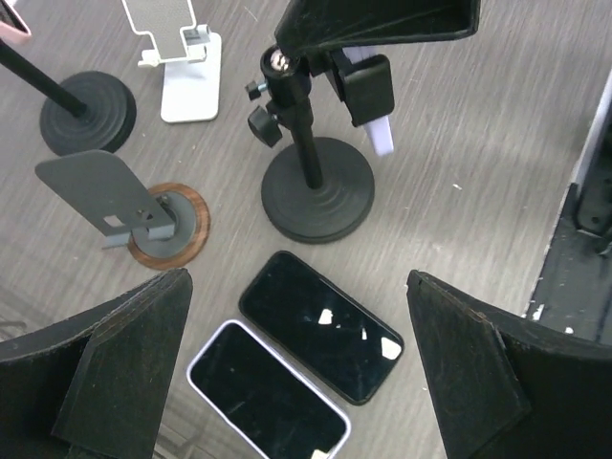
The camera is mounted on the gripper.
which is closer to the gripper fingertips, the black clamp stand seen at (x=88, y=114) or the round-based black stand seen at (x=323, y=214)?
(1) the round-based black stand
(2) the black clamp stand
(1) the round-based black stand
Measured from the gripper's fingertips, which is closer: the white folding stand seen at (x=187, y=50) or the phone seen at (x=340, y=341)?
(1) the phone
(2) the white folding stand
(1) the phone
